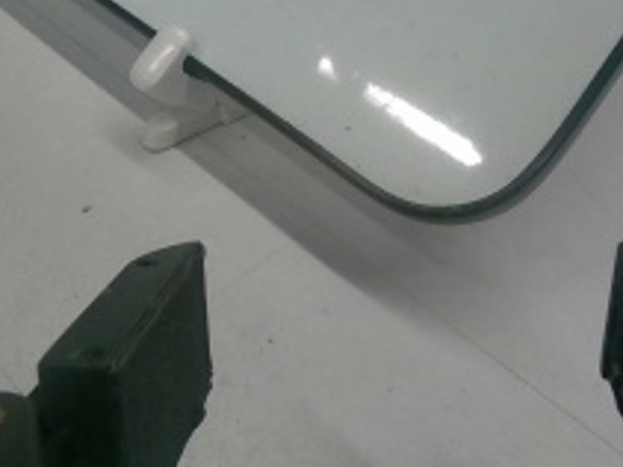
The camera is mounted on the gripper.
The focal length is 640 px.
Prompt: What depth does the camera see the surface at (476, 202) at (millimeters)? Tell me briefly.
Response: The surface at (476, 202) sits 155 millimeters from the camera.

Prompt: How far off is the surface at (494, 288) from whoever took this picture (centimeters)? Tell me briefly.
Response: The distance from the camera to the surface at (494, 288) is 18.5 centimeters.

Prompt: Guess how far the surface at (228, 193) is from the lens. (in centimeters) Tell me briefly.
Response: The estimated depth of the surface at (228, 193) from the camera is 20.4 centimeters.

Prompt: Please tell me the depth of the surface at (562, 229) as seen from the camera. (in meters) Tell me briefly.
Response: The surface at (562, 229) lies at roughly 0.204 meters from the camera.

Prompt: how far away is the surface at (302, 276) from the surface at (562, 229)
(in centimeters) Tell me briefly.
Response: The real-world distance between the surface at (562, 229) and the surface at (302, 276) is approximately 8.7 centimeters.

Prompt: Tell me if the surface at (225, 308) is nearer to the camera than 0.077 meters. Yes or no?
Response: no

